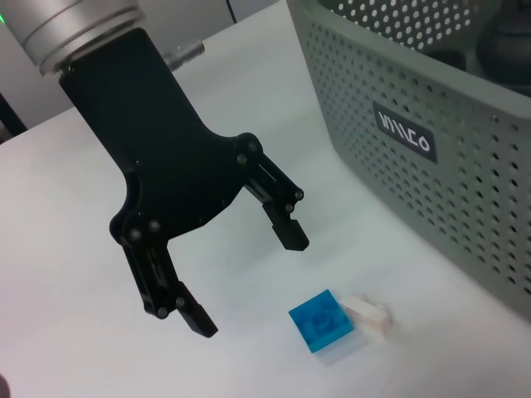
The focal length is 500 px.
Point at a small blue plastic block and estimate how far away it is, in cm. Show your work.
Pixel: (321, 321)
Opposite edges: (300, 333), (341, 309)
Size in pixels = sqrt((341 - 300)**2 + (333 - 309)**2) = 48 px
Physical size ~ 3.0 cm
Distance = focal length * physical size / size in pixels = 500 * 3.0 / 48 = 31.2 cm
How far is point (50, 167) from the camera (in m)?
0.62
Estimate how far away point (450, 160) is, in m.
0.26
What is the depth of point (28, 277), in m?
0.48
